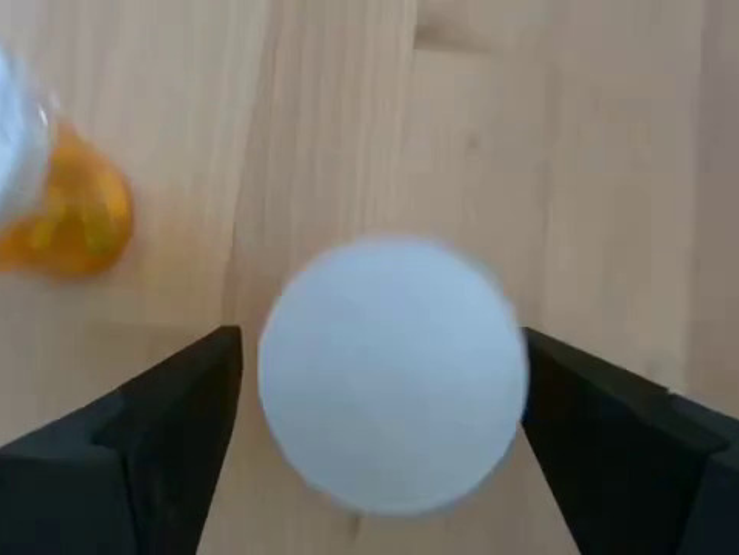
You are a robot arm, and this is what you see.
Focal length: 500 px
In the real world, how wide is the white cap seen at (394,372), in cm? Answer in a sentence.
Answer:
To fit around the white cap seen at (394,372), the fingers should spread 4.2 centimetres.
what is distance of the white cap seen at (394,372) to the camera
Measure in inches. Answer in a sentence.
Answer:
The white cap seen at (394,372) appears at a camera distance of 3.0 inches.
